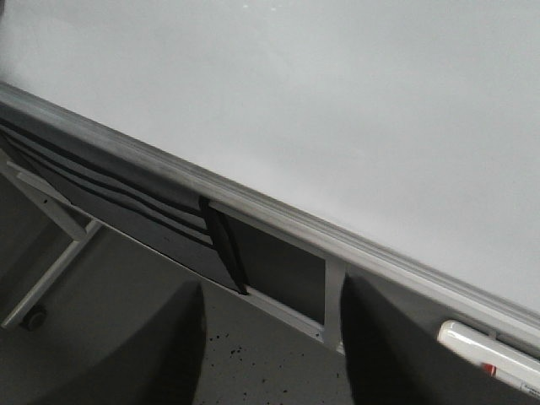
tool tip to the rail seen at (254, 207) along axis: 16 centimetres
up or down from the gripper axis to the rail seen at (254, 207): down
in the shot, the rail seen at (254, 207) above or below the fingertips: above
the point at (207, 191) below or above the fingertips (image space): above
